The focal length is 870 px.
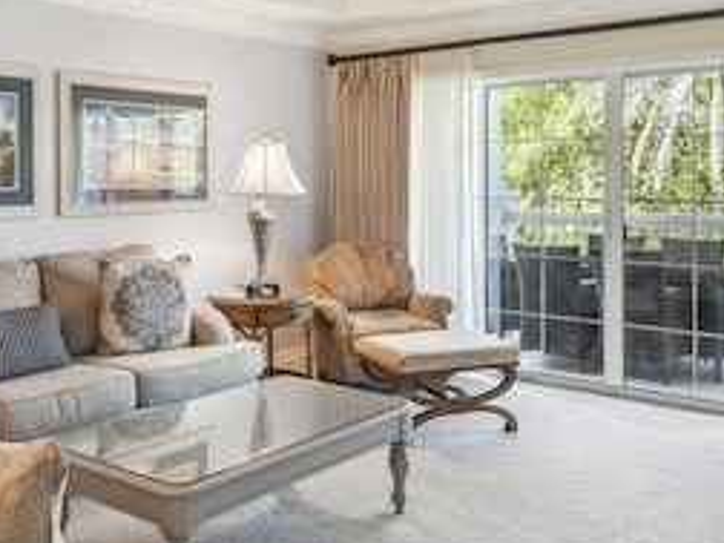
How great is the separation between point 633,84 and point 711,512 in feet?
8.24

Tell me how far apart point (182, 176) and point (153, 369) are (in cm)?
155

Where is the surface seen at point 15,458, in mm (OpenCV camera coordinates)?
(-510, 269, 1289)

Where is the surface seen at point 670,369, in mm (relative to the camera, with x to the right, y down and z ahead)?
(1750, 534, 5066)

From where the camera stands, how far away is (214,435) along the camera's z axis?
3.09m

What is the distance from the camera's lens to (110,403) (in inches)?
146

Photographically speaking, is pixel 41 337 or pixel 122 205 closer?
pixel 41 337

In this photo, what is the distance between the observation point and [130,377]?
12.6 feet

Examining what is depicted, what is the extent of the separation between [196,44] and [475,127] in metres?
1.84

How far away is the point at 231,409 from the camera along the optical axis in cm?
344

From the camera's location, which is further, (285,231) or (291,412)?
(285,231)

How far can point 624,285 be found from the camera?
5139mm

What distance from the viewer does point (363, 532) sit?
328 centimetres

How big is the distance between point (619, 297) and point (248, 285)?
2168mm

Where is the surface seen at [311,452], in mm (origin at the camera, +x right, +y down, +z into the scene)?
(-175, 600, 3002)

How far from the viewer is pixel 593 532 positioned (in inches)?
130

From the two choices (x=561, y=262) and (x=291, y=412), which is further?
(x=561, y=262)

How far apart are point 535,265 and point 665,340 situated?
2.95 feet

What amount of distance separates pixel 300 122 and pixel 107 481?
3632 millimetres

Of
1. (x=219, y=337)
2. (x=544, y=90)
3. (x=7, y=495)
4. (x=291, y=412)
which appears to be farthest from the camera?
(x=544, y=90)

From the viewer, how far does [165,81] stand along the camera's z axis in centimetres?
494

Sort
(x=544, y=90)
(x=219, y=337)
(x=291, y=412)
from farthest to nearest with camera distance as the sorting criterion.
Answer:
(x=544, y=90) → (x=219, y=337) → (x=291, y=412)

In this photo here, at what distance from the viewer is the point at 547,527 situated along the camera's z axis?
335 cm
